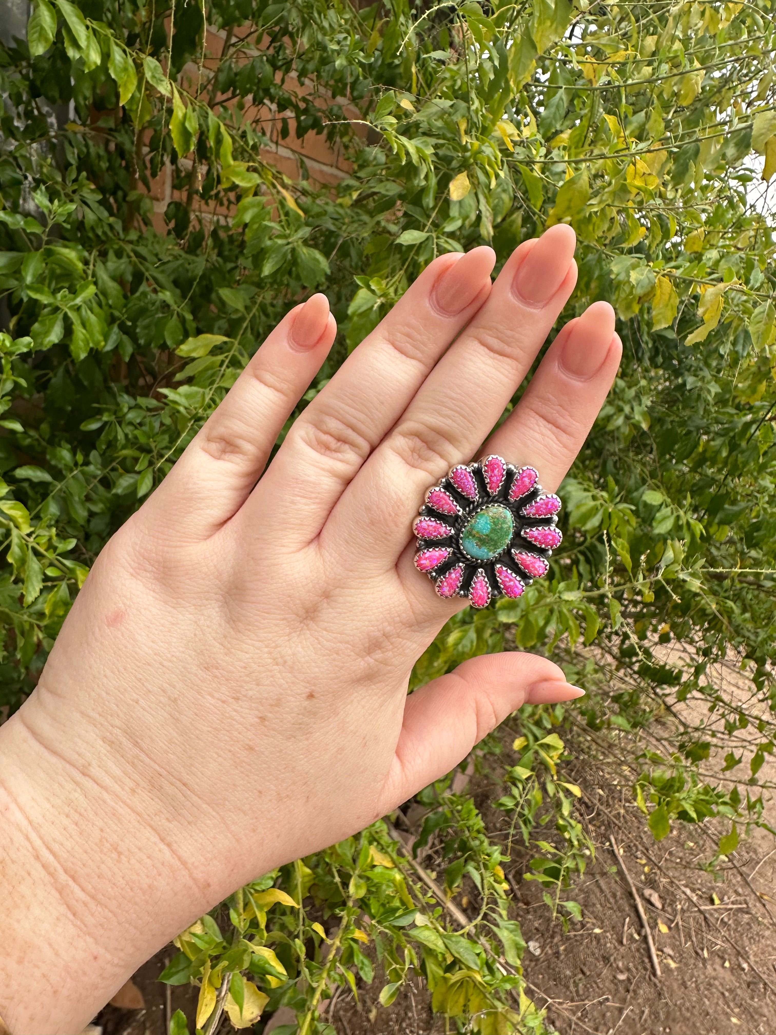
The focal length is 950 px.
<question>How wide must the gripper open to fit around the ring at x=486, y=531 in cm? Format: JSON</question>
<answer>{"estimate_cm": 3.2}</answer>
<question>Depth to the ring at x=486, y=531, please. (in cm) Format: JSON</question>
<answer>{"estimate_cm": 21.0}</answer>
